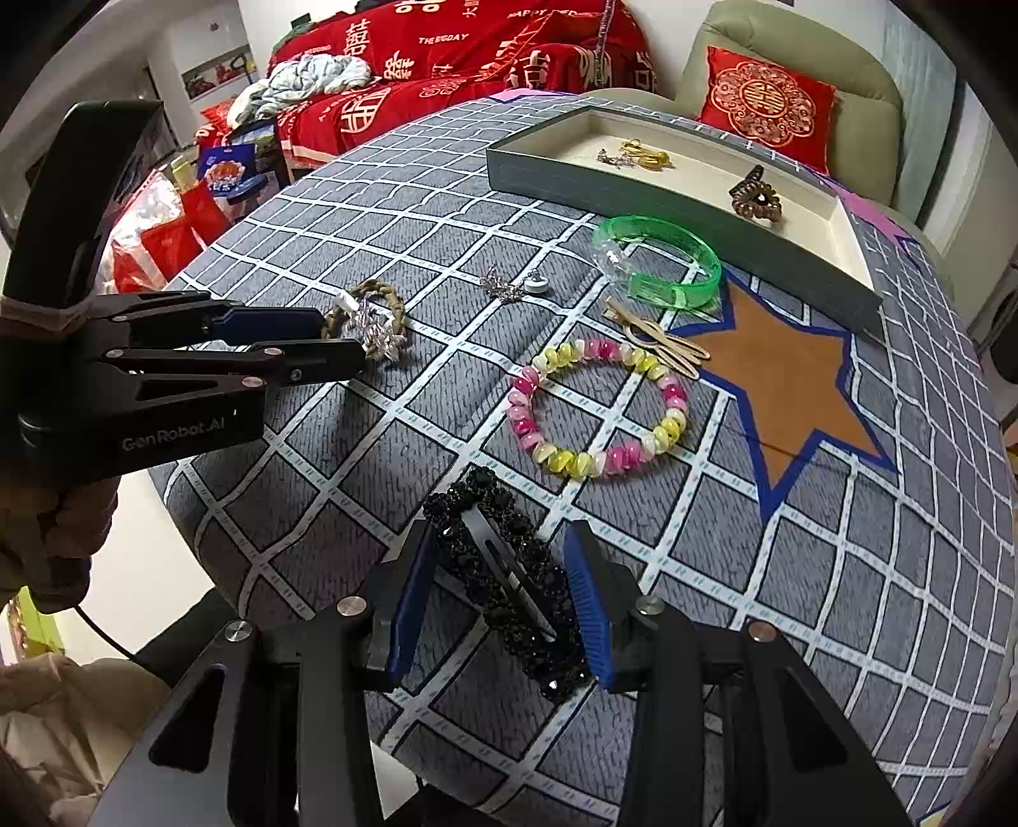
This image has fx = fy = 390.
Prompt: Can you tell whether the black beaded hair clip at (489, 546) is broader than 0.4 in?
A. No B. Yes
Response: B

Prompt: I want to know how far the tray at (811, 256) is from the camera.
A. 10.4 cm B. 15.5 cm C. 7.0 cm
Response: B

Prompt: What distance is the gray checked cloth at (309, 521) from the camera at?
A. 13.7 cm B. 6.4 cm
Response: A

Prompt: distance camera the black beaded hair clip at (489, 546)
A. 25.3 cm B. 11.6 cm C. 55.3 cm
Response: B

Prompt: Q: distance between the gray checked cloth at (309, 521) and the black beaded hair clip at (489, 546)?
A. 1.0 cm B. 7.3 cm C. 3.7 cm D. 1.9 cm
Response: B

